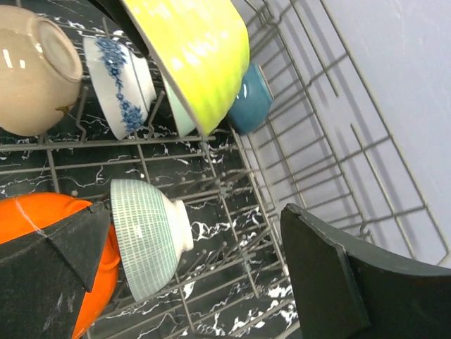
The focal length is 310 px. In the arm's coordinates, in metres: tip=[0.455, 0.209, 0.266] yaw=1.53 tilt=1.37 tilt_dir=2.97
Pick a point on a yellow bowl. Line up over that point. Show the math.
Yellow bowl: pixel (192, 30)
Going straight down, the gripper lands at: (120, 248)
Error right in the picture ~ -0.024 m, ignoring height (the point only appears right of the landing spot because of the viewpoint)
Error up in the picture ~ 0.072 m
Picture right, in the arm's axes = (cos(yaw), sin(yaw)) = (cos(1.53), sin(1.53)) = (0.041, 0.999)
Picture up, in the arm's axes = (-sin(yaw), cos(yaw)) = (-0.999, 0.041)
Move = error right * picture right + error up * picture up = -0.024 * (0.041, 0.999) + 0.072 * (-0.999, 0.041) = (-0.073, -0.021) m
Goal = tip + move = (0.455, 0.209) + (-0.073, -0.021) = (0.382, 0.188) m
Distance to move = sqrt((-0.073)**2 + (-0.021)**2) = 0.076 m
Already lined up (within 0.02 m)? 0.076 >= 0.02, so no
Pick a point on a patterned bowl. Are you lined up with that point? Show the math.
Patterned bowl: pixel (152, 227)
Going straight down, the gripper lands at: (120, 248)
Error right in the picture ~ 0.022 m
Error up in the picture ~ 0.019 m
Picture right, in the arm's axes = (cos(yaw), sin(yaw)) = (cos(1.53), sin(1.53)) = (0.041, 0.999)
Picture up, in the arm's axes = (-sin(yaw), cos(yaw)) = (-0.999, 0.041)
Move = error right * picture right + error up * picture up = 0.022 * (0.041, 0.999) + 0.019 * (-0.999, 0.041) = (-0.018, 0.023) m
Goal = tip + move = (0.455, 0.209) + (-0.018, 0.023) = (0.437, 0.232) m
Distance to move = sqrt((-0.018)**2 + 0.023**2) = 0.029 m
Lined up (within 0.02 m)? 0.029 >= 0.02, so no
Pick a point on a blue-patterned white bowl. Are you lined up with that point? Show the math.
Blue-patterned white bowl: pixel (119, 70)
Going straight down, the gripper lands at: (120, 248)
Error right in the picture ~ -0.019 m
Error up in the picture ~ 0.179 m
Picture right, in the arm's axes = (cos(yaw), sin(yaw)) = (cos(1.53), sin(1.53)) = (0.041, 0.999)
Picture up, in the arm's axes = (-sin(yaw), cos(yaw)) = (-0.999, 0.041)
Move = error right * picture right + error up * picture up = -0.019 * (0.041, 0.999) + 0.179 * (-0.999, 0.041) = (-0.180, -0.012) m
Goal = tip + move = (0.455, 0.209) + (-0.180, -0.012) = (0.275, 0.197) m
Distance to move = sqrt((-0.180)**2 + (-0.012)**2) = 0.180 m
Lined up (within 0.02 m)? 0.180 >= 0.02, so no
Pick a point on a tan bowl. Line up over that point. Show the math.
Tan bowl: pixel (11, 63)
Going straight down, the gripper lands at: (120, 248)
Error right in the picture ~ -0.104 m
Error up in the picture ~ 0.133 m
Picture right, in the arm's axes = (cos(yaw), sin(yaw)) = (cos(1.53), sin(1.53)) = (0.041, 0.999)
Picture up, in the arm's axes = (-sin(yaw), cos(yaw)) = (-0.999, 0.041)
Move = error right * picture right + error up * picture up = -0.104 * (0.041, 0.999) + 0.133 * (-0.999, 0.041) = (-0.137, -0.098) m
Goal = tip + move = (0.455, 0.209) + (-0.137, -0.098) = (0.318, 0.111) m
Distance to move = sqrt((-0.137)**2 + (-0.098)**2) = 0.168 m
Already lined up (within 0.02 m)? 0.168 >= 0.02, so no
